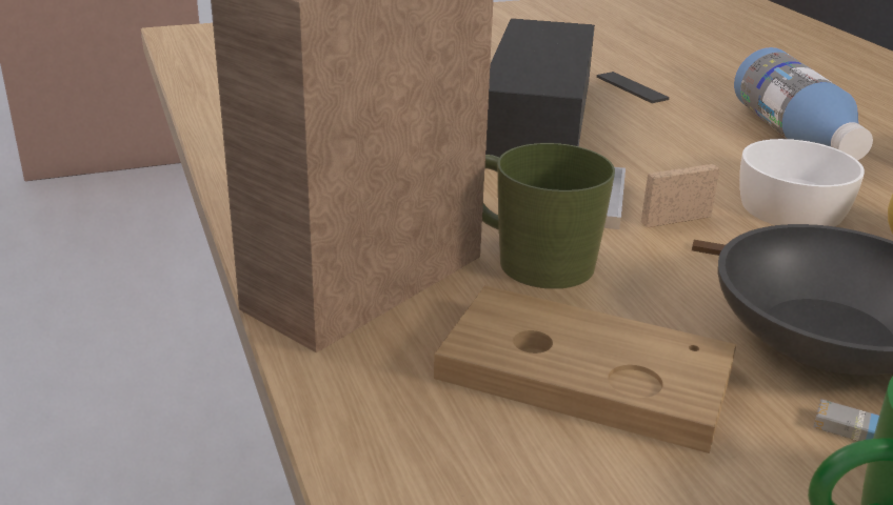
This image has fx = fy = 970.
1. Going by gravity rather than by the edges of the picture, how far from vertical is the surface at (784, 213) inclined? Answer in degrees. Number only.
12
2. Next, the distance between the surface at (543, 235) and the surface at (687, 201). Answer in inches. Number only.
6.4
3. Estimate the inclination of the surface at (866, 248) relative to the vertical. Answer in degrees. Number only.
20
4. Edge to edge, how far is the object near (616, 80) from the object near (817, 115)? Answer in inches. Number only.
2.5
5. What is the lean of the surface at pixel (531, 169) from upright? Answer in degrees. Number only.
4
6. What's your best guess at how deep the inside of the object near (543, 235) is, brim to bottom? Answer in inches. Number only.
2.7
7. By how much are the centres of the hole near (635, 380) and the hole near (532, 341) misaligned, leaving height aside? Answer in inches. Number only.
2.5
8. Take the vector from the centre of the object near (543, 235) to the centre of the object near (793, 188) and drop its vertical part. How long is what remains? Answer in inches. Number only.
8.9
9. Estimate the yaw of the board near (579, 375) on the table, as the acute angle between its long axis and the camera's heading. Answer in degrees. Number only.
68
